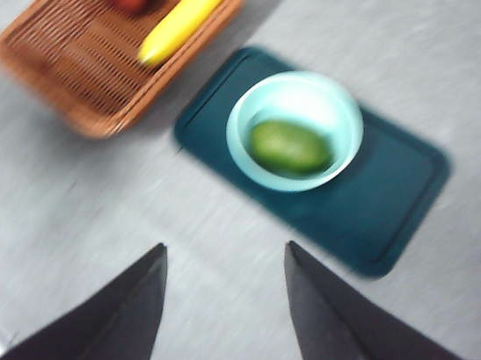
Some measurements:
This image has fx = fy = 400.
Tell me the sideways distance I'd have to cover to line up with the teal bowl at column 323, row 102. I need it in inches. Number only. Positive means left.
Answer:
-3.9
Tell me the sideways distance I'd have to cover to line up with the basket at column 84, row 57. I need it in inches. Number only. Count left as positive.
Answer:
6.7
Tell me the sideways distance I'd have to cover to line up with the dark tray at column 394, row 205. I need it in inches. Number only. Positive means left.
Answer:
-6.7
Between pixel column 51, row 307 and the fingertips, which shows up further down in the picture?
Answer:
pixel column 51, row 307
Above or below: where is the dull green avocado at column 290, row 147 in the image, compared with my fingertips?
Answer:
above
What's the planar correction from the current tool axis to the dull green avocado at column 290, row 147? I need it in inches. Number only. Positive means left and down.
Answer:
[-2.4, 2.0]
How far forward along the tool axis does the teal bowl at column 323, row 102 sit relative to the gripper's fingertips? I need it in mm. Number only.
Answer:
285
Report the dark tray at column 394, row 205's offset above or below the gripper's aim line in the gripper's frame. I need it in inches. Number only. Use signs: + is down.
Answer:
4.4
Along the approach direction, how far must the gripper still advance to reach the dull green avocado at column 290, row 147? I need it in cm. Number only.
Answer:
24.7
